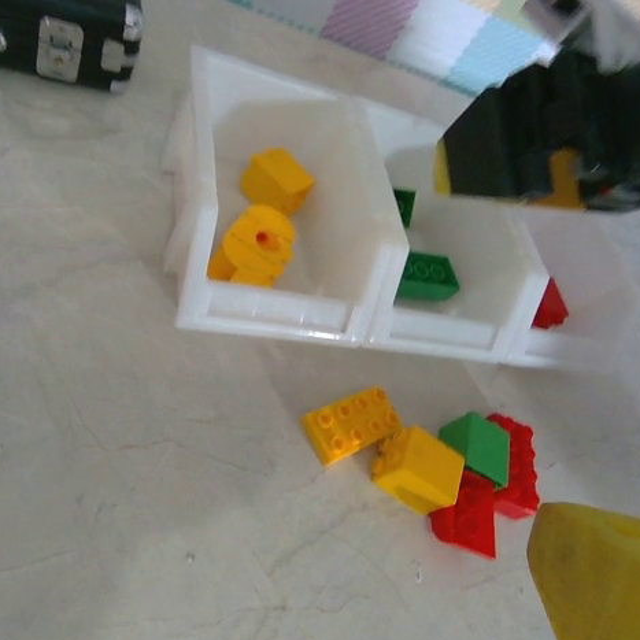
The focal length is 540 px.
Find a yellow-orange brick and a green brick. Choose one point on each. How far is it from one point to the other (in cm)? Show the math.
Yellow-orange brick: pixel (341, 428), depth ≈ 32.6 cm
Green brick: pixel (478, 439), depth ≈ 33.7 cm
Gap across the image ≈ 8.9 cm
Depth gap = 33.7 − 32.6 = 1.1 cm
Straight-line distance = √(gap across the image² + depth gap²) = √(8.9² + 1.1²) = 9.0 cm
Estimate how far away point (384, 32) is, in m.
0.616
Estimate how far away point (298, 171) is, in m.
0.391
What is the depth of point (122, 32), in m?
0.358
